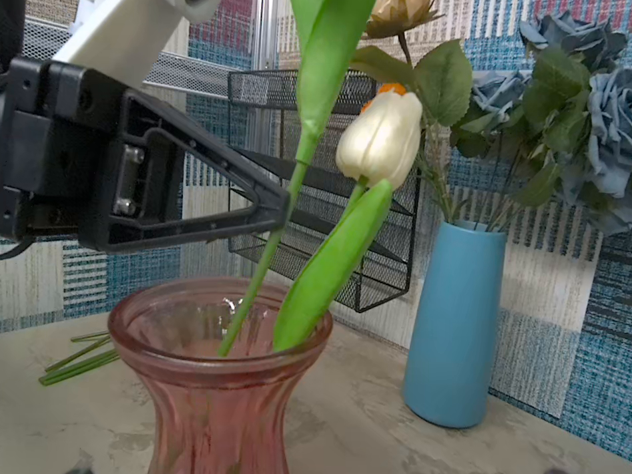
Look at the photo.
**Question:** If the image were flipped top to bottom before planning, on which side, left or right, would the blue vase appear?
**Answer:** Right

**Question:** If the camera panned left, would the blue vase's distance from the centre of the view grow?
**Answer:** Yes

